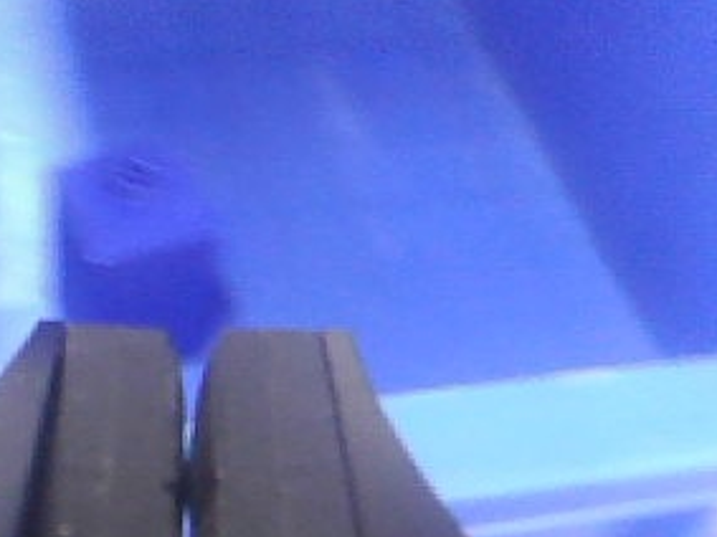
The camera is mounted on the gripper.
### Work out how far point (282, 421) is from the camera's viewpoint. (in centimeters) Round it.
around 10 centimeters

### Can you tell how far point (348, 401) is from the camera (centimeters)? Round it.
around 11 centimeters

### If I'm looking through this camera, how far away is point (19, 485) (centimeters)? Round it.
around 9 centimeters

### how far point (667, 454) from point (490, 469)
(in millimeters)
around 36 millimeters

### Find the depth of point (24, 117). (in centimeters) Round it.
around 51 centimeters

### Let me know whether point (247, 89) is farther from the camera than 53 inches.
nope

